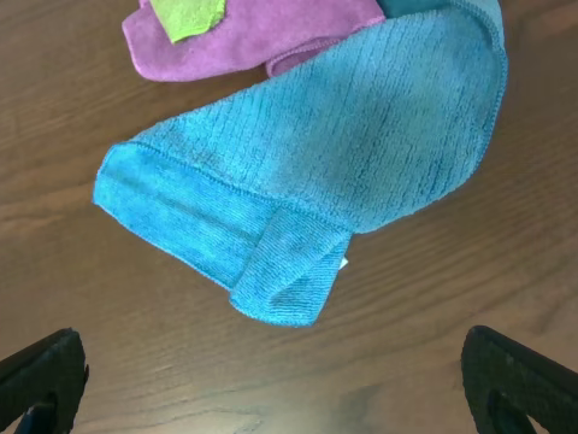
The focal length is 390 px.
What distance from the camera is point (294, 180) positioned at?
0.843ft

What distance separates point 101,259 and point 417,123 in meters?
0.243

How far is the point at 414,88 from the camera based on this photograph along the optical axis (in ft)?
0.839

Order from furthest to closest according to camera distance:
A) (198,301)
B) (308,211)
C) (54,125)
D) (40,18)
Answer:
(40,18) > (54,125) > (198,301) > (308,211)

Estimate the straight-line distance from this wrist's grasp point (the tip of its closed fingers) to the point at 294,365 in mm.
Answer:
172

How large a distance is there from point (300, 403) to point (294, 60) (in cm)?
23.3

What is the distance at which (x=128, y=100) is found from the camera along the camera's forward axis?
0.310m

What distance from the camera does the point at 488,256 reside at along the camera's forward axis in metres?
0.252

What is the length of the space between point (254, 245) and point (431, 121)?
0.140 meters

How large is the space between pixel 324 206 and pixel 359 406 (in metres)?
0.126

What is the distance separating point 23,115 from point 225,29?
19.8cm

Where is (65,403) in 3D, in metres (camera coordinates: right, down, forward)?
(-0.052, 0.043, 0.087)

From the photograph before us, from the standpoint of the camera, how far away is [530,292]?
24.5 cm

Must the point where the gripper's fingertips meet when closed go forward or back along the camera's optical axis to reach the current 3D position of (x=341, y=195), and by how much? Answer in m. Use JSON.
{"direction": "forward", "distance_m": 0.153}

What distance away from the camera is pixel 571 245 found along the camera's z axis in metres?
0.248

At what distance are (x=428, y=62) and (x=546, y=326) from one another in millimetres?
178

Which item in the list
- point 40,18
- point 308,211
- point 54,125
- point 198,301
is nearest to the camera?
point 308,211

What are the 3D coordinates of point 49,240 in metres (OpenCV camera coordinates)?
(-0.188, 0.018, 0.295)

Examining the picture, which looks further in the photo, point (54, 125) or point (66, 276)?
point (54, 125)

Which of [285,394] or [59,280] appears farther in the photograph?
[59,280]

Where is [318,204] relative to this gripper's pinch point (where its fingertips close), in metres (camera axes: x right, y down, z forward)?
(0.024, -0.042, 0.151)

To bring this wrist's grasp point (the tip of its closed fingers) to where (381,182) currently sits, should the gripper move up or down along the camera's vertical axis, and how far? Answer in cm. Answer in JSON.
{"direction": "up", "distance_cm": 5.6}

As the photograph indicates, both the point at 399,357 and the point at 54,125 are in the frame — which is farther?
the point at 54,125

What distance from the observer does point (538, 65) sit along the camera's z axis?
0.890 feet

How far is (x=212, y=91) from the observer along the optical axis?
30.0cm

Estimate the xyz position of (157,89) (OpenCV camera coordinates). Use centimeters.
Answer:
(-10.6, -10.2, 30.8)

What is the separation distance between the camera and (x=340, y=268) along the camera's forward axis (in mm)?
256
